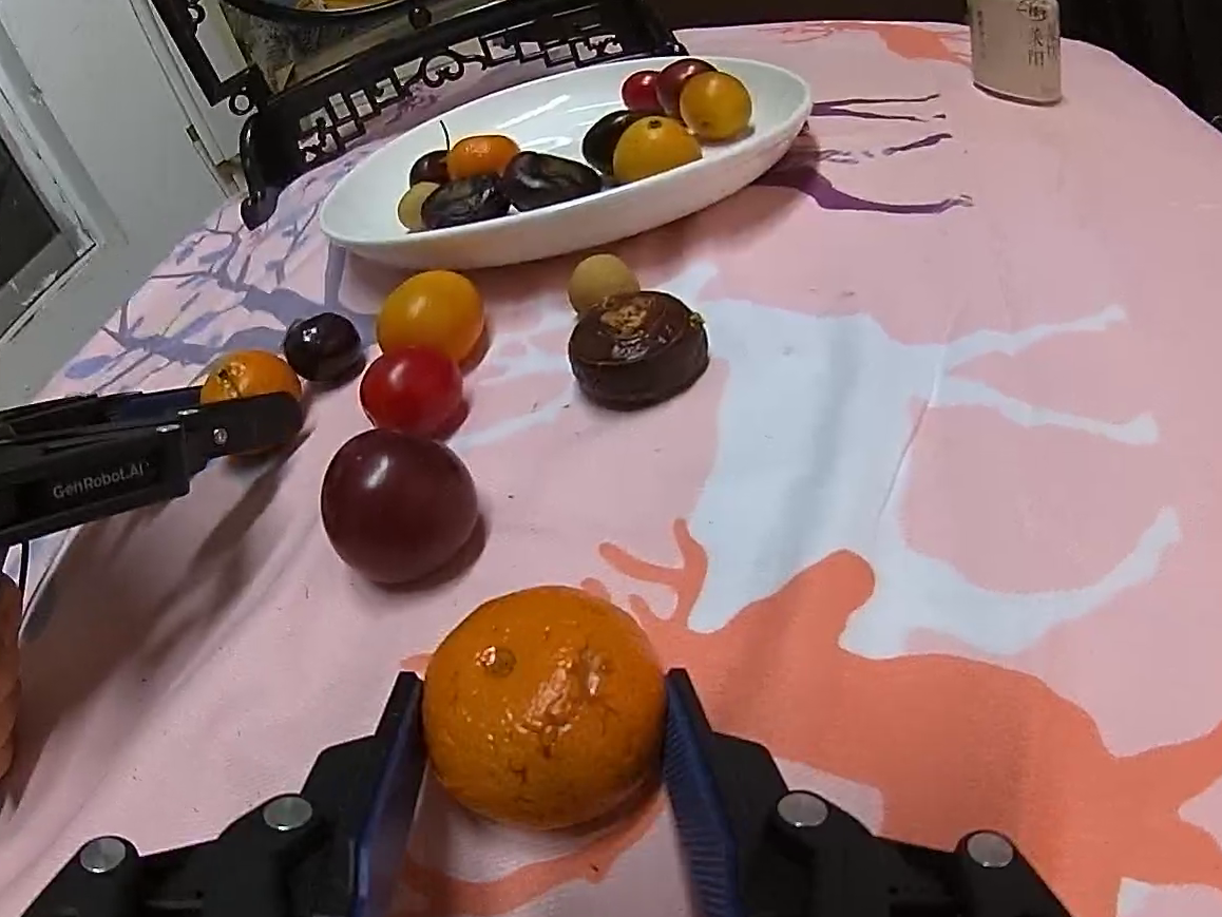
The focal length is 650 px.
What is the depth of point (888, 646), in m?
0.117
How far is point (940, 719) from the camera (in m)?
0.104
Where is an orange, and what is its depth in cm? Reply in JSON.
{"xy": [547, 700], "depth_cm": 9.8}
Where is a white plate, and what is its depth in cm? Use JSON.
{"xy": [547, 114], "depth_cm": 36.4}
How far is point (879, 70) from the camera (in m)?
0.327
